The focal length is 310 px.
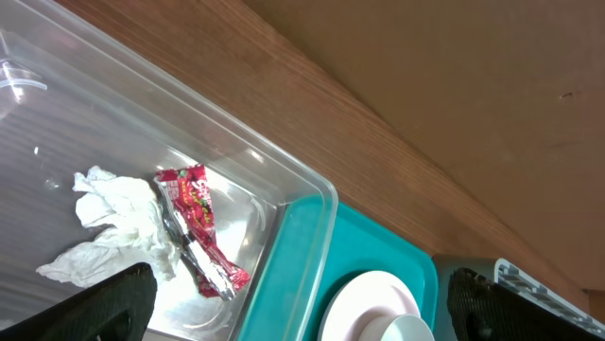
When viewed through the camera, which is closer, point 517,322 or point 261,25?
point 517,322

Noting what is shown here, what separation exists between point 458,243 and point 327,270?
32.0 centimetres

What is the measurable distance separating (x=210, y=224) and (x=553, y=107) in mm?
447

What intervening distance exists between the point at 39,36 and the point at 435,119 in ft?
1.596

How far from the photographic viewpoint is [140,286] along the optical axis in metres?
0.087

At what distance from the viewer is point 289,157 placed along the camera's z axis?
281 mm

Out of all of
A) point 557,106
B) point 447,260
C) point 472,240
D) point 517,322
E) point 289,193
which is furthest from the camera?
point 472,240

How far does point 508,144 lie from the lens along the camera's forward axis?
47.8 cm

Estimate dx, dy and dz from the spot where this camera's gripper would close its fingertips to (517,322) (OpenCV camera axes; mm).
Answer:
(48, -1, -29)

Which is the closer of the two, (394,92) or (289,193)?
(289,193)

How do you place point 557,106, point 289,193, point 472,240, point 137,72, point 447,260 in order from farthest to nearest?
point 472,240
point 447,260
point 557,106
point 289,193
point 137,72

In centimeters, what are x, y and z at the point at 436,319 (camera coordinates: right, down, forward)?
(20.7, 23.0, 47.3)

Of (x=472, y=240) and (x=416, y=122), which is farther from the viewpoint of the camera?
(x=472, y=240)

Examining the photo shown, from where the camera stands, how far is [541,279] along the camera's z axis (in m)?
0.728

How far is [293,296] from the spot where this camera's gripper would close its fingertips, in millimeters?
192

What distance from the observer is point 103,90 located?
0.286 meters

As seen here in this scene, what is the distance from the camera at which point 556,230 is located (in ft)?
2.083

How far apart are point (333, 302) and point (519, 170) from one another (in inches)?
15.62

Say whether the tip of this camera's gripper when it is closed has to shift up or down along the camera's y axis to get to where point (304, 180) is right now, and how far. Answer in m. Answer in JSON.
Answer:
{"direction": "up", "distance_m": 0.025}

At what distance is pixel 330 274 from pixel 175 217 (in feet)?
0.700

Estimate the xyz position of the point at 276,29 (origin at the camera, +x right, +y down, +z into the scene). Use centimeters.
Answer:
(-3.9, -20.3, 43.9)

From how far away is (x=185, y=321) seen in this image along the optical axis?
29.0cm

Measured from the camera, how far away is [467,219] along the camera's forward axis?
24.10 inches

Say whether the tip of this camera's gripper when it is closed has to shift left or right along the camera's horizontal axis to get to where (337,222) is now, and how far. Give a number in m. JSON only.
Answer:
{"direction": "right", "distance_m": 0.048}

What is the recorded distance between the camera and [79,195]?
0.267 m

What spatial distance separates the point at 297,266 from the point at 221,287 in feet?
0.237

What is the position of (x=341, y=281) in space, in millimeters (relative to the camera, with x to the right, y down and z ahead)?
(51, 146, 405)
